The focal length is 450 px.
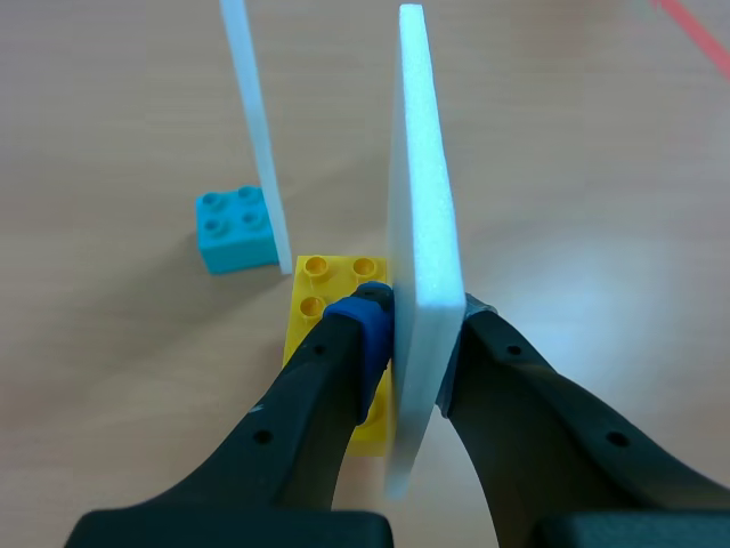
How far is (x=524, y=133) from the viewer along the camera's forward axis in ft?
0.879

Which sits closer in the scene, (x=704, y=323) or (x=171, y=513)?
(x=171, y=513)

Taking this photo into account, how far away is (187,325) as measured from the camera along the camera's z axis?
0.189 meters

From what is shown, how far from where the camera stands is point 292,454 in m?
0.061

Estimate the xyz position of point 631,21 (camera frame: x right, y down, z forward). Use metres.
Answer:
(0.212, -0.211, 0.358)

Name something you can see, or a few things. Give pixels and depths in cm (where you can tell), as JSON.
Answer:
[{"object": "yellow brick", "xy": [323, 285], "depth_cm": 16.7}, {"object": "white leaf card", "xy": [424, 171]}]

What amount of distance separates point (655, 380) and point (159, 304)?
0.211 meters

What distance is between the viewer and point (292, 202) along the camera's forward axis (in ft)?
0.748

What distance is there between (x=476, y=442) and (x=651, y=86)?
31.9 cm

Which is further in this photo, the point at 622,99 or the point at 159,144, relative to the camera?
the point at 622,99

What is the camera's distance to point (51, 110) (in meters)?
0.267

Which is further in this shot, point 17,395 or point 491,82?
point 491,82

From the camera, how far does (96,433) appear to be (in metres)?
0.164

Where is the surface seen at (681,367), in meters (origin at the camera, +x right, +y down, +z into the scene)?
(0.130, 0.035, 0.184)

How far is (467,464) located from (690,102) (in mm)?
292

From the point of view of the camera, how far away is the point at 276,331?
0.187 metres

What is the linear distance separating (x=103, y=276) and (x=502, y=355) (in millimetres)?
189

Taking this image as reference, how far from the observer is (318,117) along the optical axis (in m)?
0.269
